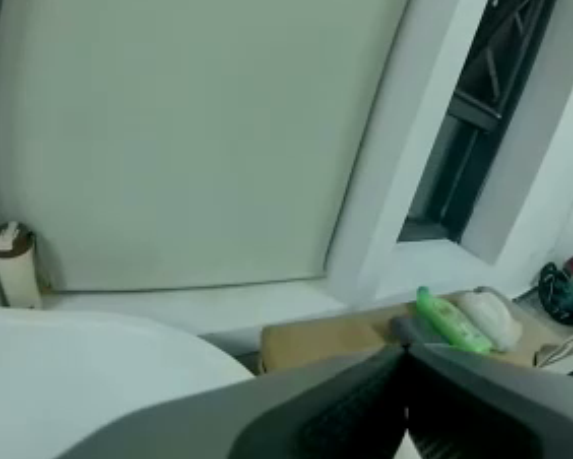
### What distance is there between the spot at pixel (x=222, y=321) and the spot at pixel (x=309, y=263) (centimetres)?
30cm.

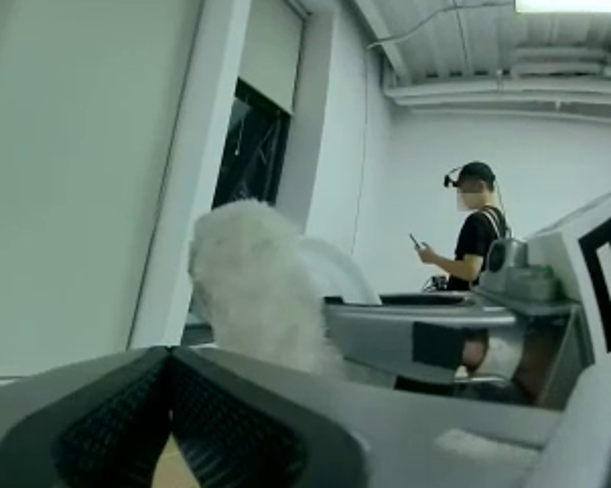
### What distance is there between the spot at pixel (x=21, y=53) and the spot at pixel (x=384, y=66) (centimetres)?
294cm.

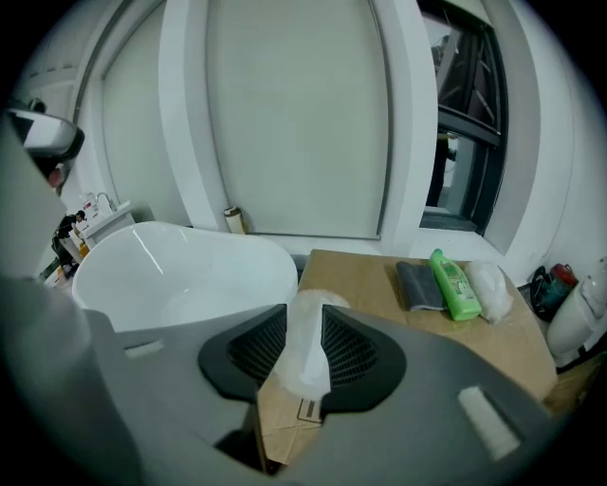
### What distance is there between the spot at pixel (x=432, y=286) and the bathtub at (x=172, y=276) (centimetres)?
124cm.

